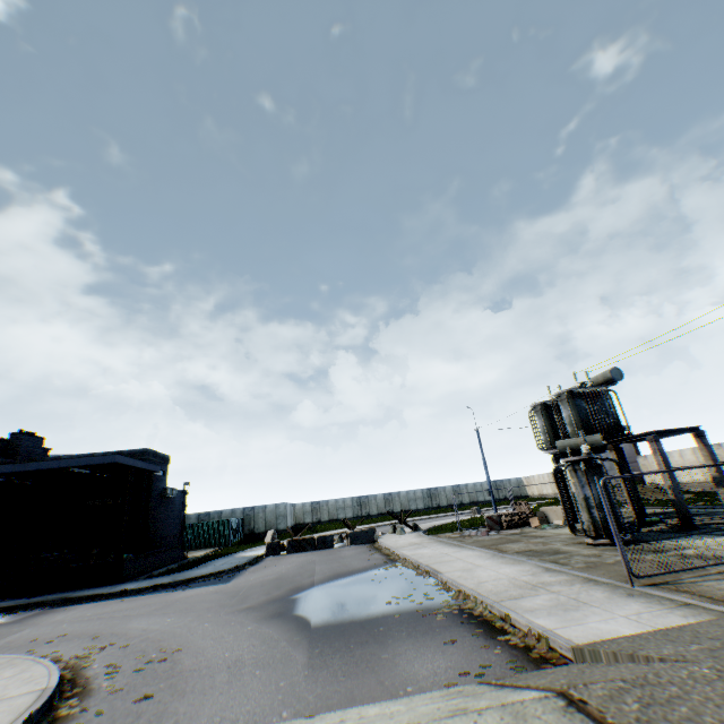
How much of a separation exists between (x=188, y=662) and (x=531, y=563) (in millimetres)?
9283

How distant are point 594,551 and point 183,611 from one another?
12997mm

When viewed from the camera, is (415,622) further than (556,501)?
No

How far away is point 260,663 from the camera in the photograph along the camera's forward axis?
21.2 feet

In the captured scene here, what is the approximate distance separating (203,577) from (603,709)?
18.5 meters

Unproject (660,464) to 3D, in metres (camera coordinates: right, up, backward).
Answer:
(11.66, -4.00, -14.16)

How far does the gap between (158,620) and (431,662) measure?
8748 mm

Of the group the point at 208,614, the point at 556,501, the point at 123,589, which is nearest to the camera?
the point at 208,614

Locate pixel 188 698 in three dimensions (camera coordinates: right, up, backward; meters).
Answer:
(-2.63, -5.09, -5.48)

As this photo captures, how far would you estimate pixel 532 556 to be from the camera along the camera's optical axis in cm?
1205

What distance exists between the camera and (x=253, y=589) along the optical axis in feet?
42.9

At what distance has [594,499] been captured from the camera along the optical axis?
12445 millimetres

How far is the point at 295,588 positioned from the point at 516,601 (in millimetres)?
7854

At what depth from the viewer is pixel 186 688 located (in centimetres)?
583

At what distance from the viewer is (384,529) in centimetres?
3350

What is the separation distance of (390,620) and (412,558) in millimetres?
7061

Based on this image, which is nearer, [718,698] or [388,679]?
[718,698]

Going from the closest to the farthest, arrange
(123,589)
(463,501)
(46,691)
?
(46,691)
(123,589)
(463,501)

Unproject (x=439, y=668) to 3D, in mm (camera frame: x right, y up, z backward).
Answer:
(1173, -4633, -5480)

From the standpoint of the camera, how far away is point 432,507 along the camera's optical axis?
2183 inches

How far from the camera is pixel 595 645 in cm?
493

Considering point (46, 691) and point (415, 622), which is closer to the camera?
point (46, 691)

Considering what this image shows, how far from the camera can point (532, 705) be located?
3041mm
